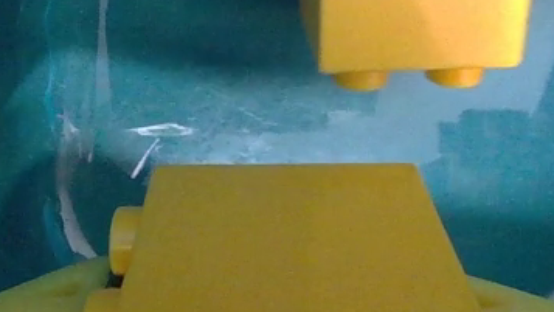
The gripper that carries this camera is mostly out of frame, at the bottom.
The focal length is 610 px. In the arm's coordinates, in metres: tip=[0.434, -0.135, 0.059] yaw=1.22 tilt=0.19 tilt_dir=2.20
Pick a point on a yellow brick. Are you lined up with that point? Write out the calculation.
Yellow brick: pixel (292, 247)
Where the gripper would land: (276, 297)
Error right in the image ≈ 0.001 m
Error up in the image ≈ 0.018 m
Image right, in the arm's axes = (cos(yaw), sin(yaw)) = (cos(1.22), sin(1.22)) = (0.344, 0.939)
Image up, in the arm's axes = (-sin(yaw), cos(yaw)) = (-0.939, 0.344)
Move = error right × image right + error up × image up = 0.001 × (0.344, 0.939) + 0.018 × (-0.939, 0.344) = (-0.017, 0.007) m
Goal = tip + move = (0.434, -0.135) + (-0.017, 0.007) = (0.417, -0.128) m
Distance to move = √((-0.017)² + 0.007²) = 0.018 m
Lined up (within 0.02 m)? 0.018 < 0.02, so yes
